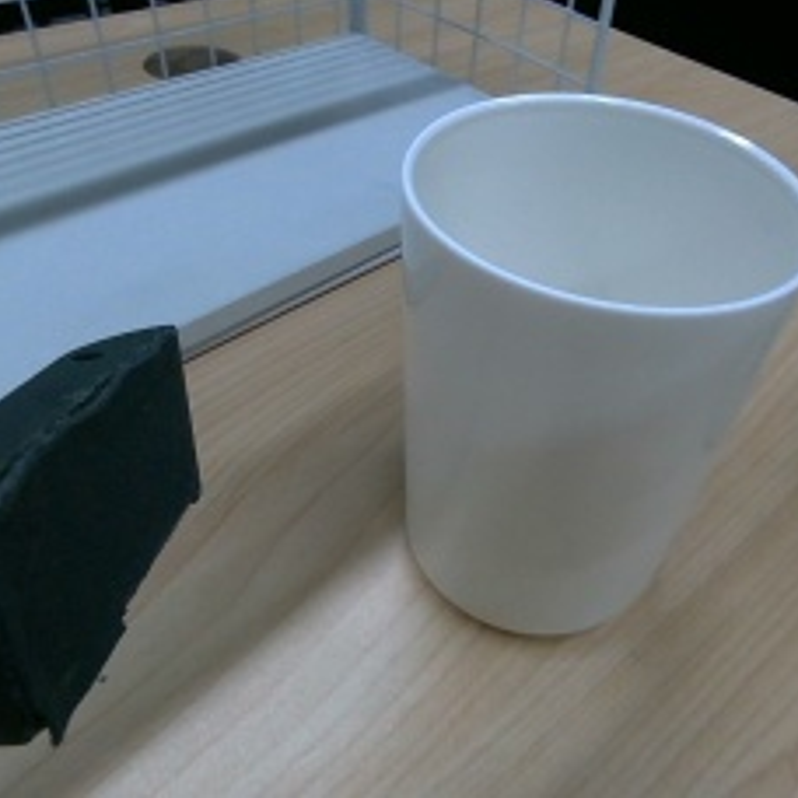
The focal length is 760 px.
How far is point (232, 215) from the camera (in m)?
0.267
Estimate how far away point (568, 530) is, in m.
0.149
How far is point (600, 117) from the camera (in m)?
0.158
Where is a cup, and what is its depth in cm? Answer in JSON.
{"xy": [614, 236], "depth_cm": 17.3}
